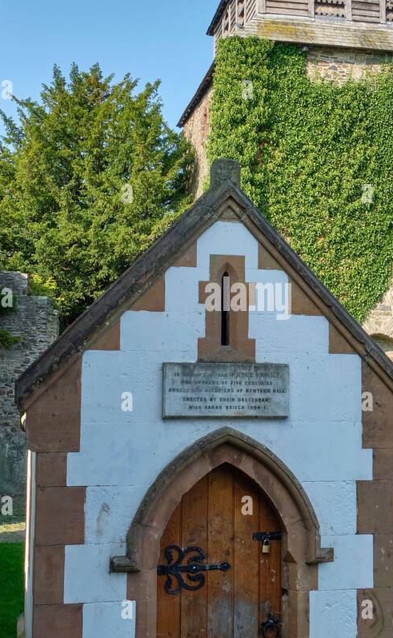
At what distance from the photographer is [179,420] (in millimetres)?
5544

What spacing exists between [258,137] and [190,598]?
1527 centimetres

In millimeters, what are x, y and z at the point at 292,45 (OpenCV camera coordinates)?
(2356, -6705, 19644)

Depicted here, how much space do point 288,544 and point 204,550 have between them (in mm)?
599

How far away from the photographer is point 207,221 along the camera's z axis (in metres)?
5.68

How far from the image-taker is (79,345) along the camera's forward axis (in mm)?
5438

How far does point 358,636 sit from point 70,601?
2039 millimetres

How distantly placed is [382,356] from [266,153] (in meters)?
14.4

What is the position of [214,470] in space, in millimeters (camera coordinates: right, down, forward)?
(128, 1095, 5767)

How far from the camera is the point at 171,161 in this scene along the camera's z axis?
2696 centimetres

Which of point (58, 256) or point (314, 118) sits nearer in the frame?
point (314, 118)

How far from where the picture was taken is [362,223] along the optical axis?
1978cm

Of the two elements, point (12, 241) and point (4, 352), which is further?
point (12, 241)

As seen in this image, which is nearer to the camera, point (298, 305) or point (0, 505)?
point (298, 305)

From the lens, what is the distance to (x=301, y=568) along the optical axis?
5581 millimetres

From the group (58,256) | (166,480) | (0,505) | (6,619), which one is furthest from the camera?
(58,256)

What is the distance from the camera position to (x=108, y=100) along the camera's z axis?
28.4 m

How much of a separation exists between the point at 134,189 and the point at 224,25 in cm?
579

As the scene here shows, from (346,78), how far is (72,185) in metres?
10.8

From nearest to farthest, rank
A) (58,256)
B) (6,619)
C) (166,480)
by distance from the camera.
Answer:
1. (166,480)
2. (6,619)
3. (58,256)

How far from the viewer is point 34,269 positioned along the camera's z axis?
85.4 feet

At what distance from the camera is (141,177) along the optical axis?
25670 mm

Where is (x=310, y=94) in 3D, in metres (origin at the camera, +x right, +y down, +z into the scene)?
(2.83, -5.54, 19.76)
